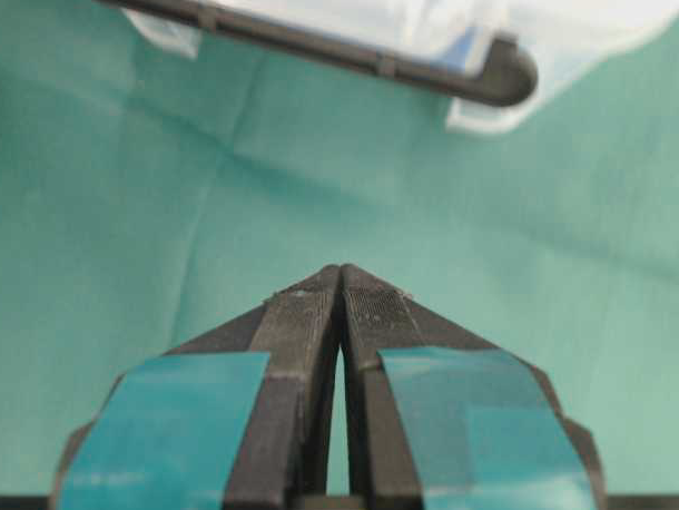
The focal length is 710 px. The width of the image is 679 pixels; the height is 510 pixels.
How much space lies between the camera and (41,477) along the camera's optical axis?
0.328 meters

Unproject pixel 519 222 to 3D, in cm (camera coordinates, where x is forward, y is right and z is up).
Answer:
(32.9, 8.3, 1.5)

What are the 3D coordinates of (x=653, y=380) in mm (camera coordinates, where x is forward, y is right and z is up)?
(325, 144, -57)

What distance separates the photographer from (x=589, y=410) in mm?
325

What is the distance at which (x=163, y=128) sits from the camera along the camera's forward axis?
0.333 meters

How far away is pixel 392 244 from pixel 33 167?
17.3 cm

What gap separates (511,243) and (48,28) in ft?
0.792

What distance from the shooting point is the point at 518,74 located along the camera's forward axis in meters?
0.223

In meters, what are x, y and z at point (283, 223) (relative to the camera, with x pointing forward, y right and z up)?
(0.330, -0.026, 0.015)

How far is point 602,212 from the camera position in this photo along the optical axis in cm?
32.9

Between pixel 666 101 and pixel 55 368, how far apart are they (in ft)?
1.023

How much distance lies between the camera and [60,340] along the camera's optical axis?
0.329 meters

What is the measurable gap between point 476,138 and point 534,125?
2.8 cm

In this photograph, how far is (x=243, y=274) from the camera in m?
0.329

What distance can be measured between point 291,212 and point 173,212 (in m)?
0.055

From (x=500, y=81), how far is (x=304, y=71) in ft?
0.426

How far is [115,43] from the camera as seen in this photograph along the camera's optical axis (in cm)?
33.4

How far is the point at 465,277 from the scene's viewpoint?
32.8cm
